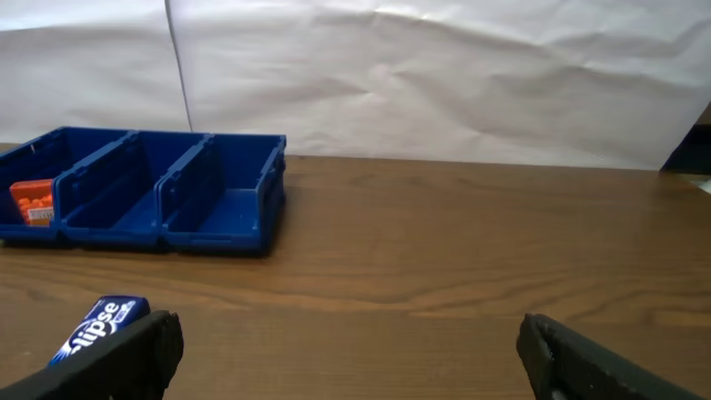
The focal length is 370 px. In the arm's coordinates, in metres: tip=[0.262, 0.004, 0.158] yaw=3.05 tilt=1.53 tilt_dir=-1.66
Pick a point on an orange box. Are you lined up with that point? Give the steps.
Orange box: pixel (30, 192)
Spot straight below the gripper: below the picture
Offset right in the picture ≈ -0.334 m
Offset up in the picture ≈ 0.248 m
Picture right, in the arm's axes = (cos(yaw), sin(yaw)) = (cos(3.05), sin(3.05)) = (-0.996, 0.091)
Picture up, in the arm's axes = (-sin(yaw), cos(yaw)) = (-0.091, -0.996)
Move = offset right × picture right + offset up × picture up = -0.334 × (-0.996, 0.091) + 0.248 × (-0.091, -0.996) = (0.310, -0.277) m
Goal = tip + move = (0.262, 0.004) + (0.310, -0.277) = (0.572, -0.273) m
Length of the move = √(0.310² + (-0.277)²) = 0.416 m
Lined up (within 0.02 m)? 0.416 ≥ 0.02, so no
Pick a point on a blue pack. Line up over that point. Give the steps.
Blue pack: pixel (117, 310)
Spot straight below the gripper: below the picture
Offset right in the picture ≈ -0.182 m
Offset up in the picture ≈ 0.125 m
Picture right, in the arm's axes = (cos(yaw), sin(yaw)) = (cos(3.05), sin(3.05)) = (-0.996, 0.091)
Picture up, in the arm's axes = (-sin(yaw), cos(yaw)) = (-0.091, -0.996)
Move = offset right × picture right + offset up × picture up = -0.182 × (-0.996, 0.091) + 0.125 × (-0.091, -0.996) = (0.170, -0.141) m
Goal = tip + move = (0.262, 0.004) + (0.170, -0.141) = (0.432, -0.137) m
Length of the move = √(0.170² + (-0.141)²) = 0.221 m
Lined up before the move (within 0.02 m)? 0.221 ≥ 0.02, so no
